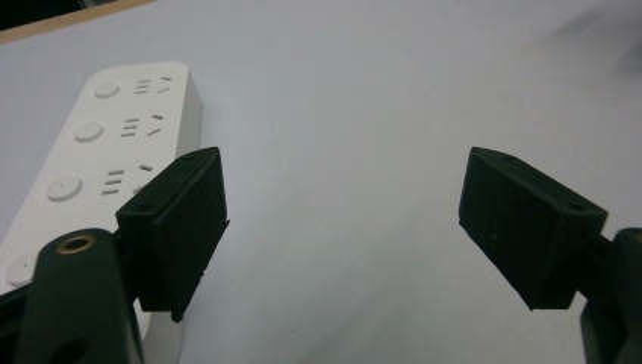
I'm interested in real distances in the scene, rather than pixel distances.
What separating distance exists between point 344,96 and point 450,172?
104 mm

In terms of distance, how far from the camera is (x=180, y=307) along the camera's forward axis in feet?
0.257

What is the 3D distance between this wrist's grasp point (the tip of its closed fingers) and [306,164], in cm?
10.4

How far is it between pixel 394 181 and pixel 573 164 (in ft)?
0.374

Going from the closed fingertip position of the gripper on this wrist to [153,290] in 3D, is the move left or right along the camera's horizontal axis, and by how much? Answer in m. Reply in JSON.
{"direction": "left", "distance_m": 0.043}

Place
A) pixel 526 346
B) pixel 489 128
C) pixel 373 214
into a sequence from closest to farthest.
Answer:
pixel 526 346 → pixel 373 214 → pixel 489 128

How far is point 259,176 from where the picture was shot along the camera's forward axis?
205 millimetres

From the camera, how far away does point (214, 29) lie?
0.345 metres

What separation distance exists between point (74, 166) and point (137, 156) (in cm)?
3.1

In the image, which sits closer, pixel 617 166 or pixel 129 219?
pixel 129 219

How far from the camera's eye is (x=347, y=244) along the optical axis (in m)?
0.171

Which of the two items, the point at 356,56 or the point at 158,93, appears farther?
the point at 356,56

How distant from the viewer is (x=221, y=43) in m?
0.324

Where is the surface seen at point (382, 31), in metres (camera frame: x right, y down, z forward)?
(0.062, -0.154, 0.334)

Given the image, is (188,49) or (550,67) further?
(188,49)

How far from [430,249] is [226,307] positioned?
10.4 cm

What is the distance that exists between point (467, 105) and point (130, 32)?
33.6 cm

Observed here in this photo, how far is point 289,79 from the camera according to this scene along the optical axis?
0.911 ft

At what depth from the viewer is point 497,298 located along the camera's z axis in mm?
149

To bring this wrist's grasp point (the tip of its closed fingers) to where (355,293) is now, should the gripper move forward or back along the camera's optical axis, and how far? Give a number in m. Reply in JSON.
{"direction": "forward", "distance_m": 0.046}

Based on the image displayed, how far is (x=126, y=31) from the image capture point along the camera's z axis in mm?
343

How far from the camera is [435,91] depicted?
0.855 feet

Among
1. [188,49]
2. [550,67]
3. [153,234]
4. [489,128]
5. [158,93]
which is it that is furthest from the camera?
[188,49]

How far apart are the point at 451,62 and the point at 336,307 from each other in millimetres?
240

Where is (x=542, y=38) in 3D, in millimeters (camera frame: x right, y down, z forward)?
(215, -139, 316)

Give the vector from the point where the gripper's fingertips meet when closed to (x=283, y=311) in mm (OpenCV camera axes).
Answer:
(-22, 63, 41)

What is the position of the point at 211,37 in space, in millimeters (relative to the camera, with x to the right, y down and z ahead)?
(-112, -147, 332)
